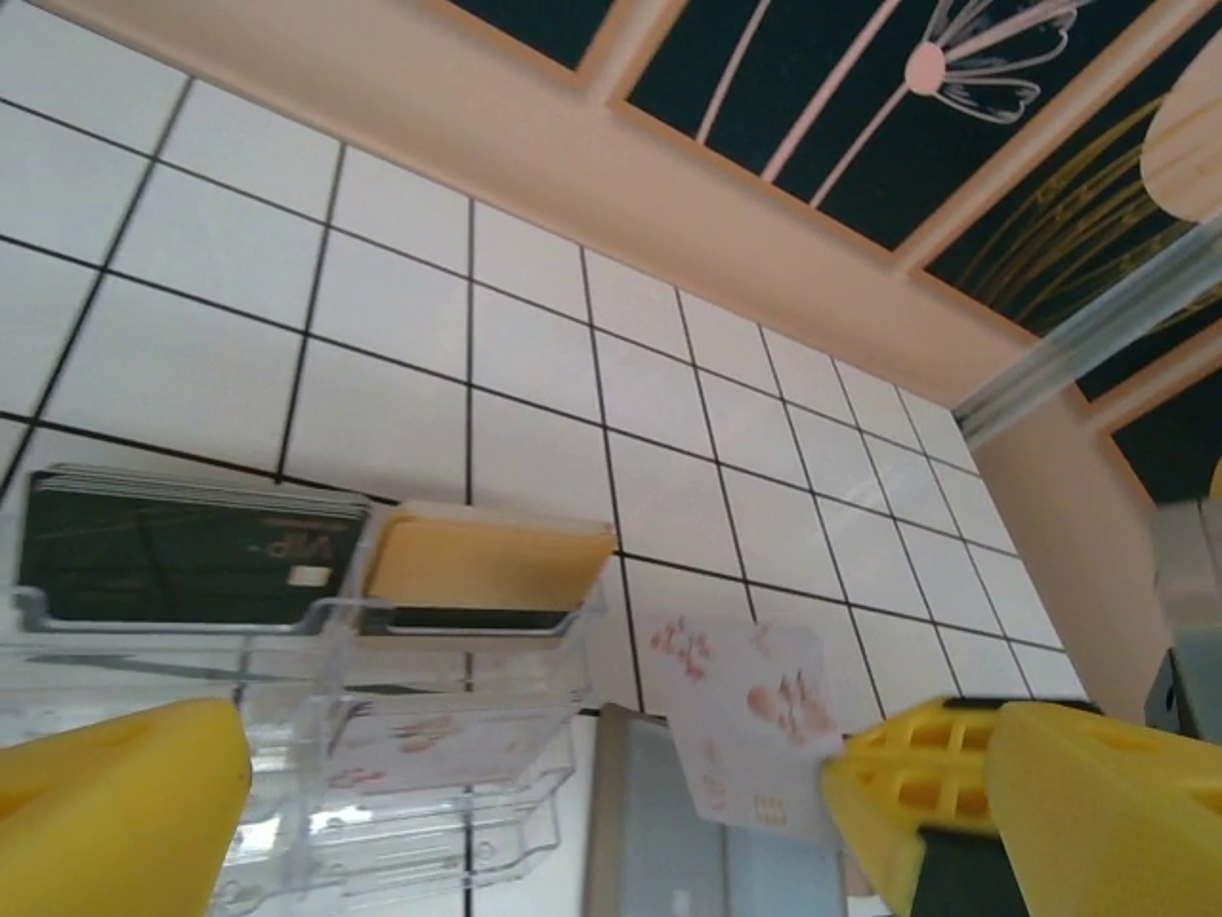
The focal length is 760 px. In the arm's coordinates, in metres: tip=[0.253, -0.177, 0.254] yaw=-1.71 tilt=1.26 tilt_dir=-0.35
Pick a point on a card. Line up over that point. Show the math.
Card: pixel (749, 707)
Going straight down, the gripper lands: below the image
Error right in the image ≈ 0.097 m
Error up in the image ≈ 0.057 m
Image right, in the arm's axes = (cos(yaw), sin(yaw)) = (cos(-1.71), sin(-1.71)) = (-0.139, -0.990)
Image up, in the arm's axes = (-sin(yaw), cos(yaw)) = (0.990, -0.139)
Move = error right × image right + error up × image up = 0.097 × (-0.139, -0.990) + 0.057 × (0.990, -0.139) = (0.043, -0.104) m
New position = tip + move = (0.253, -0.177) + (0.043, -0.104) = (0.296, -0.281) m
Distance to move = √(0.043² + (-0.104)²) = 0.113 m
Lined up before the move (within 0.02 m)? 0.113 ≥ 0.02, so no
